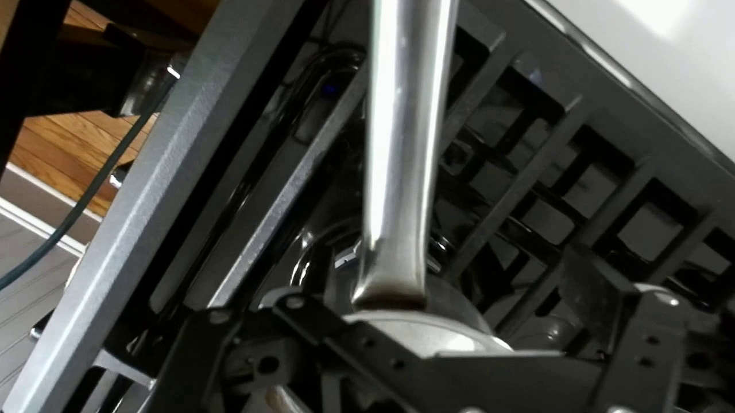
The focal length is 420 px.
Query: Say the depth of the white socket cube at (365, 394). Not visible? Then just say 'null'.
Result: null
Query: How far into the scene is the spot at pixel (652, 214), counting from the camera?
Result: 27.9 centimetres.
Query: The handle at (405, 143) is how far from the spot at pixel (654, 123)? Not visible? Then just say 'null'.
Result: 15.3 centimetres.
